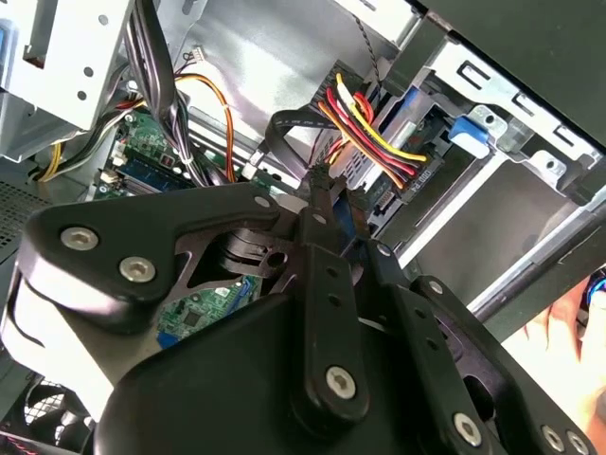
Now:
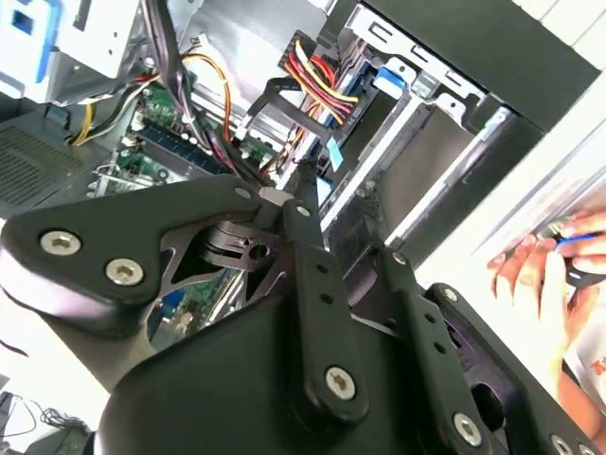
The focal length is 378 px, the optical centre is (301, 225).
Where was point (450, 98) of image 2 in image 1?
[548, 156]
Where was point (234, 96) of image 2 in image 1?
[236, 121]
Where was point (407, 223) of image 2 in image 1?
[476, 305]
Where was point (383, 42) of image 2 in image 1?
[474, 88]
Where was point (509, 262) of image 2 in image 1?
hidden
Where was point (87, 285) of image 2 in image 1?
on the gripper
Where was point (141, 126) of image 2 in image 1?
[123, 160]
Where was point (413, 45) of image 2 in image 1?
[516, 92]
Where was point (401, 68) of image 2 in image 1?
[489, 119]
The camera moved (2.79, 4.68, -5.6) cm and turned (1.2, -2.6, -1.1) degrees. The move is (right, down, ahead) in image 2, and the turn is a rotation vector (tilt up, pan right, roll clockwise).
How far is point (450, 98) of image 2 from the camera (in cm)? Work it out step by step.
In image 1: (548, 156)
Lens distortion: small
Without the rotation = (548, 156) rotated by (-1.2, 2.6, 1.1) degrees = (574, 167)
Parallax in x = 574 - 450 = 124 px
Pixels from centre = 574 - 301 = 273 px
Depth = (focal length * move right - pixels from centre * move ahead) / parallax = (378 * 2.79 - 273 * (-5.6)) / 124 = (1054.62 - (-1528.8)) / 124 = 2583.42 / 124 = 20.8 cm
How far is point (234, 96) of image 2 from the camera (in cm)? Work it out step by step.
In image 1: (236, 121)
Lens distortion: small
Without the rotation = (236, 121) rotated by (-1.2, 2.6, 1.1) degrees = (256, 129)
Parallax in y = 129 - 96 = 33 px
Pixels from centre = 129 - 225 = -96 px
Depth = (focal length * move down - pixels from centre * move ahead) / parallax = (378 * 4.68 - (-96) * (-5.6)) / 33 = (1769.04 - 537.6) / 33 = 1231.44 / 33 = 37.3 cm
